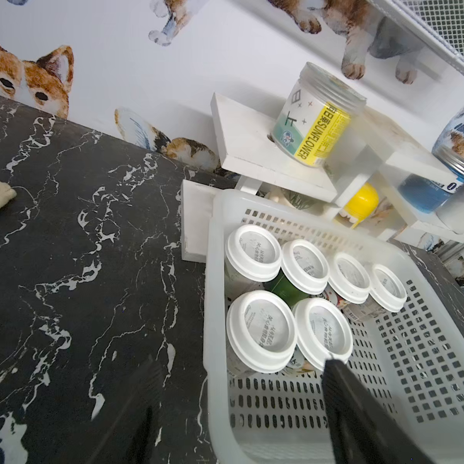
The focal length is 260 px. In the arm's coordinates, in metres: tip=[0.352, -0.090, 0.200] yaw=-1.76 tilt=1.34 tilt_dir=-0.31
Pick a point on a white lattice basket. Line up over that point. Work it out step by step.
White lattice basket: at (211, 281)
Going straight down, the gripper lands at: (142, 463)
Error right in the image ≈ 0.008 m
Error up in the image ≈ 0.099 m
Image right, in the arm's axes = (cos(yaw), sin(yaw)) = (cos(-1.76), sin(-1.76)) = (-0.188, -0.982)
Image up, in the arm's axes = (-sin(yaw), cos(yaw)) = (0.982, -0.188)
Move = error right × image right + error up × image up = 0.008 × (-0.188, -0.982) + 0.099 × (0.982, -0.188) = (0.096, -0.026) m
Goal = tip + move = (0.352, -0.090) + (0.096, -0.026) = (0.448, -0.116) m
Distance to move = √(0.096² + (-0.026)²) = 0.099 m
Lined up before moving (within 0.02 m)? 0.099 ≥ 0.02, so no
